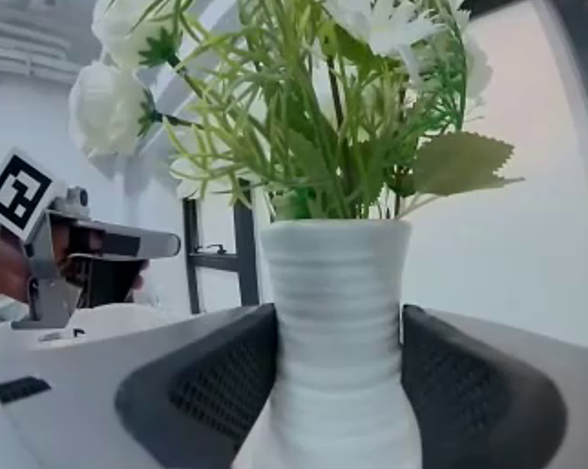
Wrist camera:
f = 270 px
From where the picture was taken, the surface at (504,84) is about 594 millimetres away.
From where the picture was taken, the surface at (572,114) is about 471 millimetres away.
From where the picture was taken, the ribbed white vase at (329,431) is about 106 millimetres away.
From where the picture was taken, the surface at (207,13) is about 914 millimetres away.
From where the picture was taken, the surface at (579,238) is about 513 millimetres away.
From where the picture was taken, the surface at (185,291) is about 2258 millimetres away.
